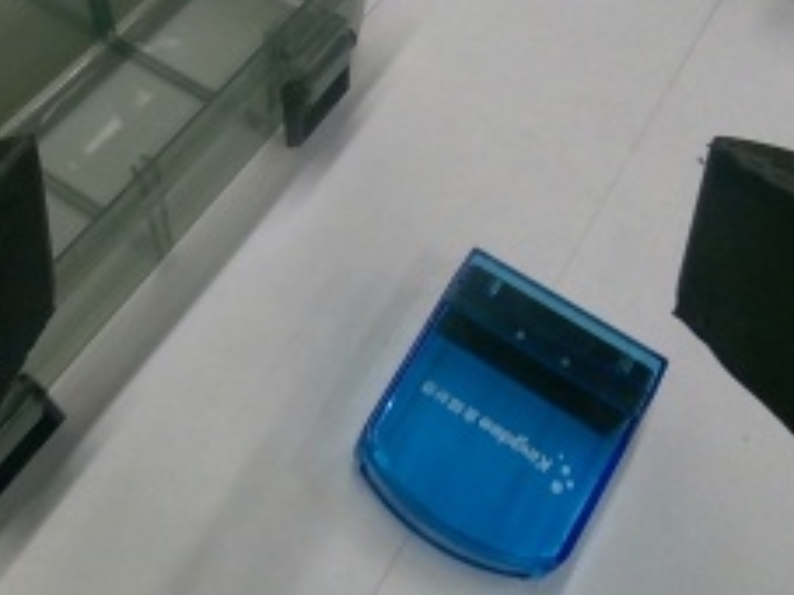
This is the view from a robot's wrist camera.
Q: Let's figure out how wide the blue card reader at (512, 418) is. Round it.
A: For the blue card reader at (512, 418), the width is 5 centimeters.
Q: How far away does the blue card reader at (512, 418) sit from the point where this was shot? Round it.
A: In this image, the depth of the blue card reader at (512, 418) is roughly 16 centimeters.
